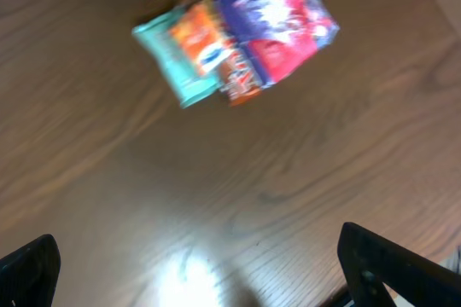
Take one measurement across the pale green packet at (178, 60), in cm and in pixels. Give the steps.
Real size ≈ 12.7 cm
Edges: (156, 18), (199, 100)
Size in the image = √((199 - 156)² + (100 - 18)²) = 93 px
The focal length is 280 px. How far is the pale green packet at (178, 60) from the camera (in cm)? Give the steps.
Distance = focal length · real size / size in the image = 280 · 12.7 / 93 = 38.2 cm
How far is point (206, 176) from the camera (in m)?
0.41
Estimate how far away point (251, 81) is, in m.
0.39
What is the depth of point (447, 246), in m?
0.43
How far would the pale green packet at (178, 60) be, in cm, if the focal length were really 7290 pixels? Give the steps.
Distance = focal length · real size / size in the image = 7290 · 12.7 / 93 = 995.5 cm
